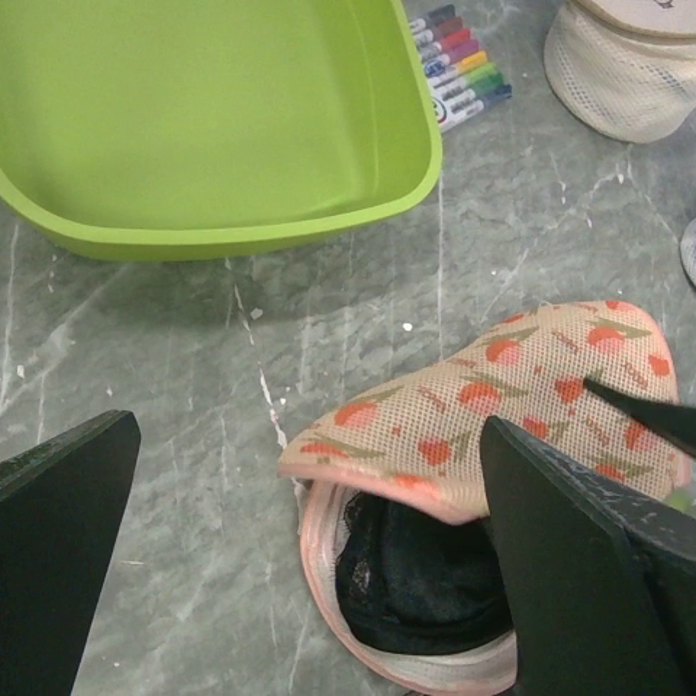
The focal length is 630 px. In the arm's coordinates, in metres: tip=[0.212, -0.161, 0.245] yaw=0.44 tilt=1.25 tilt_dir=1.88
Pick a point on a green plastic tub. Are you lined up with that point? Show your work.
Green plastic tub: at (196, 129)
Spot straight below the gripper: (163, 509)
Error right in the image ≈ -0.006 m, after correcting for the viewing angle (in raw pixels, the point is right of the landing spot)
Error up in the image ≈ 0.253 m
Image right, in the arm's axes = (cos(yaw), sin(yaw)) = (cos(0.44), sin(0.44)) = (0.905, 0.426)
Image up, in the arm's axes = (-sin(yaw), cos(yaw)) = (-0.426, 0.905)
Move = error right × image right + error up × image up = -0.006 × (0.905, 0.426) + 0.253 × (-0.426, 0.905) = (-0.113, 0.226) m
Goal = tip + move = (0.212, -0.161) + (-0.113, 0.226) = (0.099, 0.065) m
Length of the move = √((-0.113)² + 0.226²) = 0.253 m
Lined up (within 0.02 m)? 0.253 ≥ 0.02, so no
